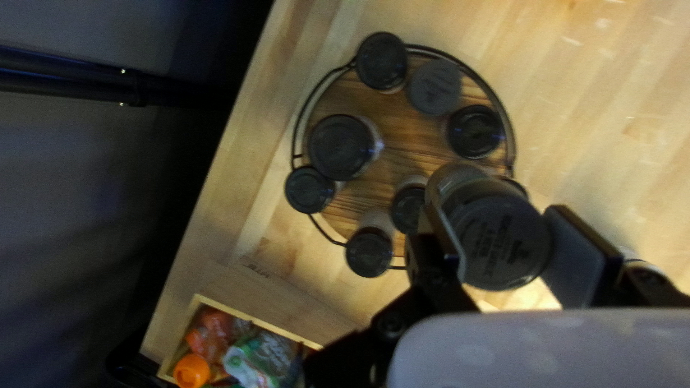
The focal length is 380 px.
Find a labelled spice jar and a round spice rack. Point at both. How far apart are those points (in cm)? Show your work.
Labelled spice jar: pixel (370, 243), depth ≈ 33.9 cm
Round spice rack: pixel (403, 113), depth ≈ 41.4 cm
Offset in the image plane ≈ 14.0 cm
Depth offset = 41.4 - 33.9 = 7.5 cm
Straight-line distance = √(offset in the image plane² + depth offset²) = √(14.0² + 7.5²) = 15.9 cm
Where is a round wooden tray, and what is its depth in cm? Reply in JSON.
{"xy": [418, 151], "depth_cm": 41.9}
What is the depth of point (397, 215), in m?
0.33
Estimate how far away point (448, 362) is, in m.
0.07
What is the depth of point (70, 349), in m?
0.66
